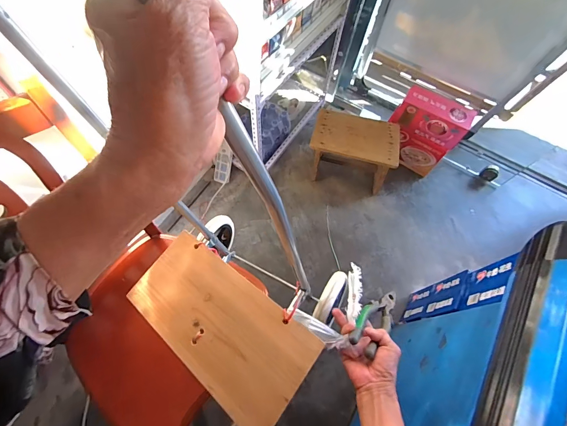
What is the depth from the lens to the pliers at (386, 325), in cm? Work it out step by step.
Opposite edges: (386, 294), (354, 345)
Actual size across the view ≈ 11.0 cm
Apparent size = √((386 − 354)² + (345 − 294)²) = 60 px
Focal length ≈ 330 px
Depth = focal length × actual size ÷ apparent size = 330 × 11.0 ÷ 60 = 60.5 cm
